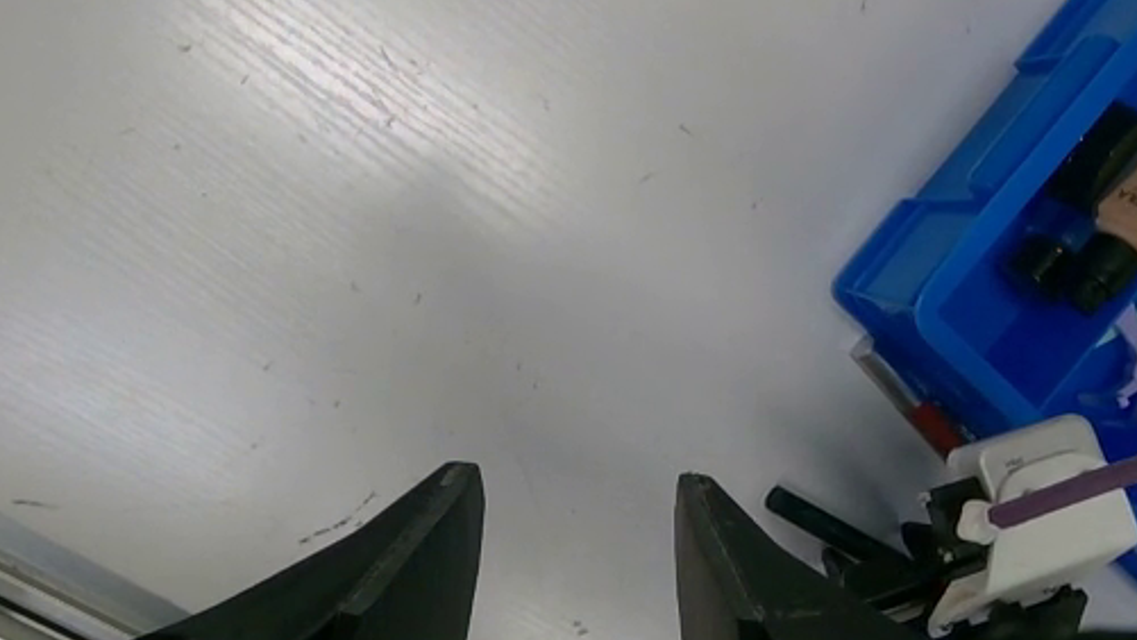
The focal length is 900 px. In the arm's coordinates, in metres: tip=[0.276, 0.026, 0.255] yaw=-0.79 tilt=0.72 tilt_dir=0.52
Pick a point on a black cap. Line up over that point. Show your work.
Black cap: at (1110, 264)
Where the gripper would land: (471, 321)
Offset right in the picture ~ 0.254 m
Offset up in the picture ~ 0.026 m
Picture right, in the arm's axes = (cos(yaw), sin(yaw)) = (cos(-0.79), sin(-0.79)) = (0.704, -0.710)
Picture up, in the arm's axes = (-sin(yaw), cos(yaw)) = (0.710, 0.704)
Move = offset right * picture right + offset up * picture up = 0.254 * (0.704, -0.710) + 0.026 * (0.710, 0.704) = (0.197, -0.162) m
Target = tip + move = (0.276, 0.026) + (0.197, -0.162) = (0.473, -0.136) m
Length of the move = sqrt(0.197**2 + (-0.162)**2) = 0.255 m
Lined up to begin with (within 0.02 m)? 0.255 >= 0.02, so no
